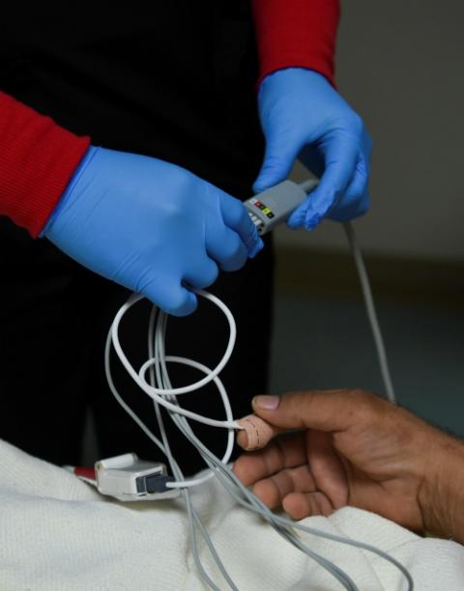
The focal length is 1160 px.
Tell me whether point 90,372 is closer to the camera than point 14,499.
no

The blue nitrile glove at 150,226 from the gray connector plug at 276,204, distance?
Around 10.0 cm.

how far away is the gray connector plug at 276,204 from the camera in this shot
84.9 cm or so.

